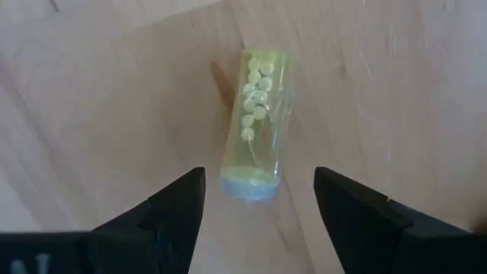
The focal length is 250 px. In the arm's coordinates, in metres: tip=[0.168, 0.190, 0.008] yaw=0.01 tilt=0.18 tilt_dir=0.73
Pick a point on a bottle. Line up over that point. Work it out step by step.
Bottle: at (256, 122)
Spot straight below the gripper: (264, 172)
Error right in the picture ≈ -0.003 m
Error up in the picture ≈ 0.023 m
Picture right, in the arm's axes = (cos(yaw), sin(yaw)) = (cos(0.01), sin(0.01)) = (1.000, 0.010)
Picture up, in the arm's axes = (-sin(yaw), cos(yaw)) = (-0.010, 1.000)
Move = error right · picture right + error up · picture up = -0.003 · (1.000, 0.010) + 0.023 · (-0.010, 1.000) = (-0.003, 0.023) m
Target = tip + move = (0.168, 0.190) + (-0.003, 0.023) = (0.165, 0.213) m
Distance to move = √((-0.003)² + 0.023²) = 0.023 m
Lined up to begin with (within 0.02 m)? 0.023 ≥ 0.02, so no
